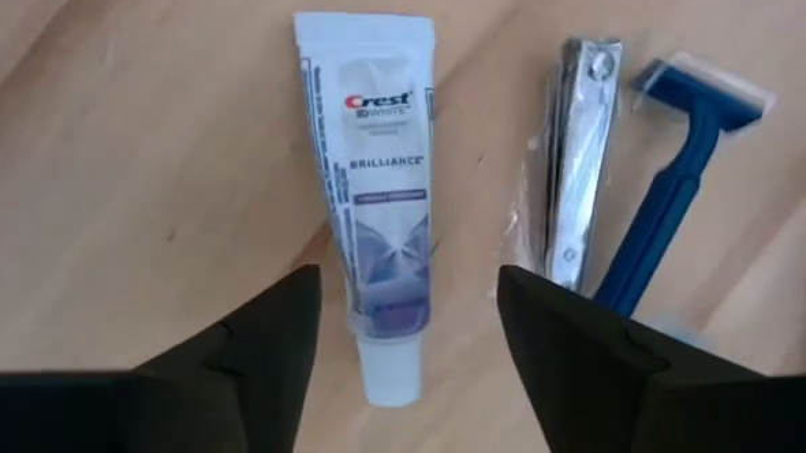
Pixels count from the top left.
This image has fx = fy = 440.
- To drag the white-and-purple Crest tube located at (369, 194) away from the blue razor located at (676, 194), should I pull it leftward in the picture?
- yes
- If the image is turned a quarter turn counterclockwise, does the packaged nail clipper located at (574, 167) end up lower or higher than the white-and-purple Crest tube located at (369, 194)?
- higher
